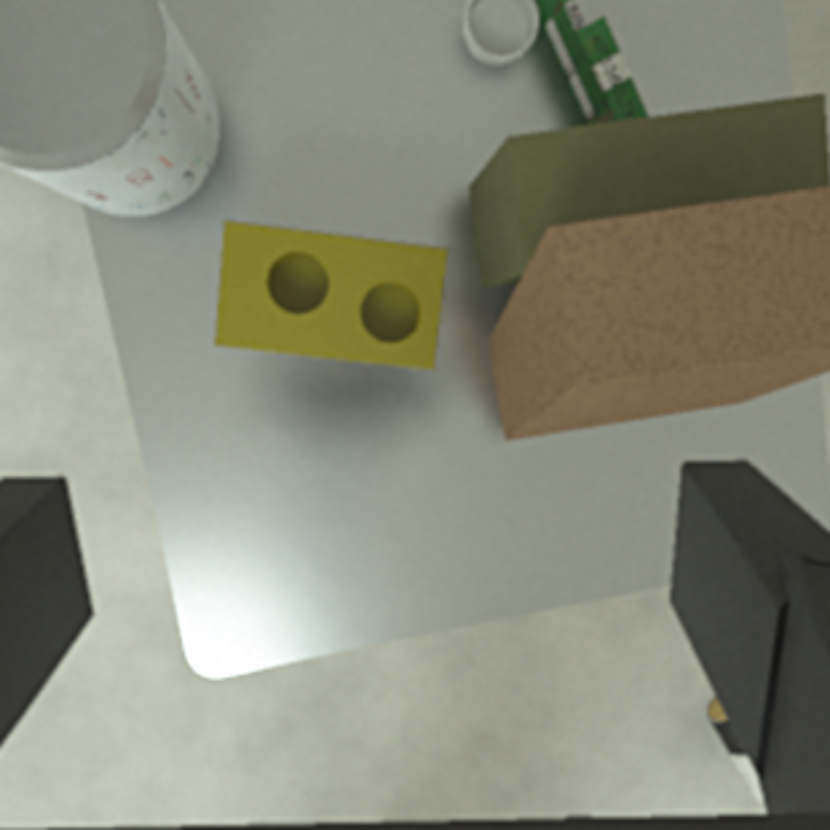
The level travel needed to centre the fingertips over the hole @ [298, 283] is 53 millimeters.
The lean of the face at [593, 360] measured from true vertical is 77°.
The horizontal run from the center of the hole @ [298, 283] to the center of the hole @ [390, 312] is 35 millimeters.
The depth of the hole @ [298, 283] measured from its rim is 18 millimeters.
